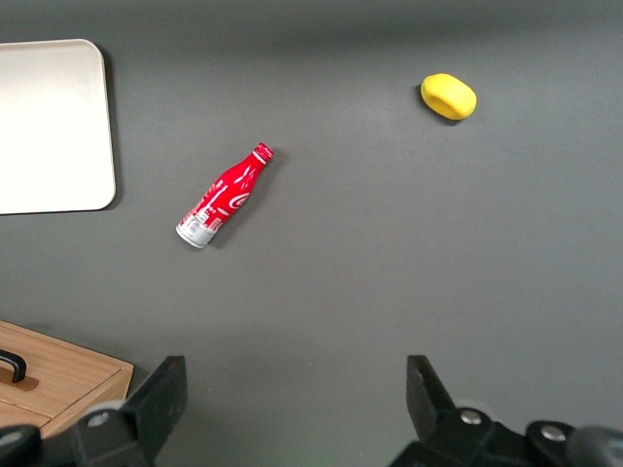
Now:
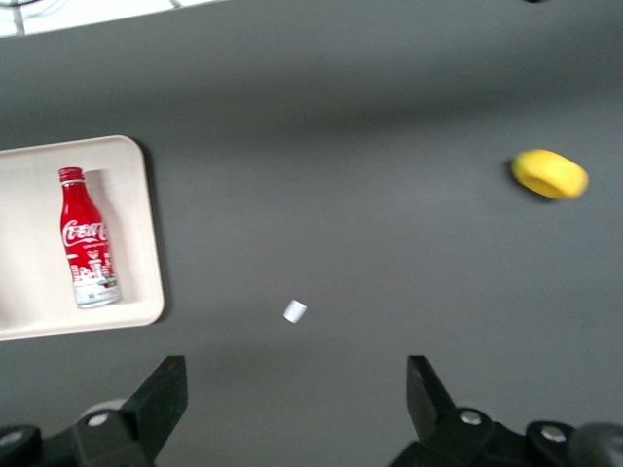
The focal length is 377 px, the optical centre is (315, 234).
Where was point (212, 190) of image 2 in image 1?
[162, 95]
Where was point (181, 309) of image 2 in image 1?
[130, 199]
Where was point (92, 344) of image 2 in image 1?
[51, 225]
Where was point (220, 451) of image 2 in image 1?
[157, 326]
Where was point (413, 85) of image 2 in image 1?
[340, 13]
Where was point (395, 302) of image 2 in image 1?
[314, 202]
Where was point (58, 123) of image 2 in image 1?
[29, 24]
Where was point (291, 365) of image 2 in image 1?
[221, 253]
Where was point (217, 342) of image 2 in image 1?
[159, 229]
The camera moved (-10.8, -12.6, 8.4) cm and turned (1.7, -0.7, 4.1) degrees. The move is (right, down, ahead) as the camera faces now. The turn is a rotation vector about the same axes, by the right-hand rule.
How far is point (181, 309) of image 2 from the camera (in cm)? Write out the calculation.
Match in image 1: (130, 199)
Lens distortion: small
Corrected for the turn = (130, 199) rotated by (-1.7, 0.7, -4.1) degrees = (134, 223)
Parallax in y = 223 - 309 = -86 px
Pixels from centre = 223 - 234 = -11 px
Depth = (focal length * move down - pixels from centre * move ahead) / parallax = (377 * (-12.6) - (-11) * 8.4) / (-86) = (-4750.2 - (-92.4)) / (-86) = -4657.8 / (-86) = 54.2 cm
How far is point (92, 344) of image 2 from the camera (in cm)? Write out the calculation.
Match in image 1: (51, 225)
Lens distortion: small
Corrected for the turn = (51, 225) rotated by (-1.7, 0.7, -4.1) degrees = (58, 255)
Parallax in y = 255 - 344 = -89 px
Pixels from centre = 255 - 234 = 21 px
Depth = (focal length * move down - pixels from centre * move ahead) / parallax = (377 * (-12.6) - 21 * 8.4) / (-89) = (-4750.2 - 176.4) / (-89) = -4926.6 / (-89) = 55.4 cm
